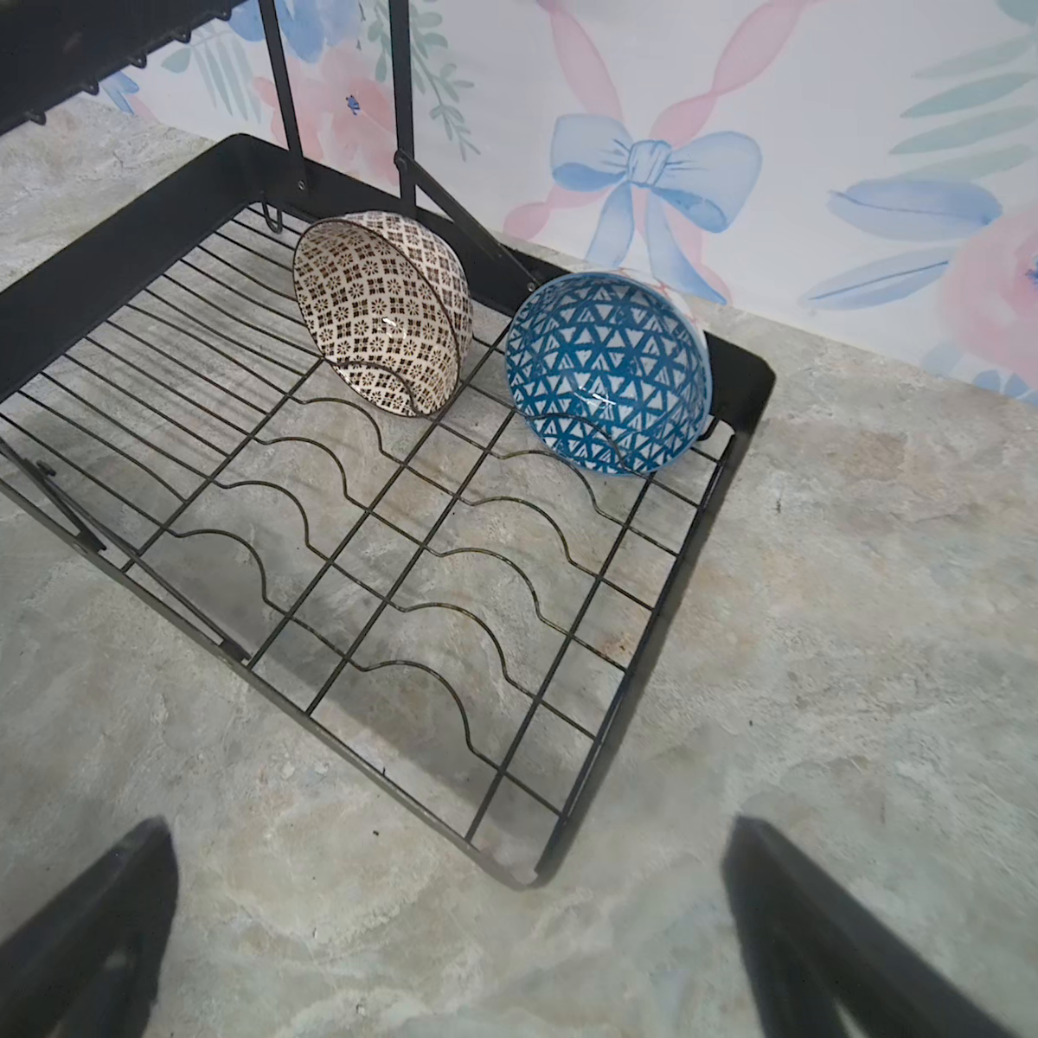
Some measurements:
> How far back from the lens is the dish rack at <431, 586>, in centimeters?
32.4
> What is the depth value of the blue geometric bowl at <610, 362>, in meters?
0.319
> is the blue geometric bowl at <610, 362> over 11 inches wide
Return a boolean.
False
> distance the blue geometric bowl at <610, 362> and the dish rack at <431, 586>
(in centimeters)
15.2
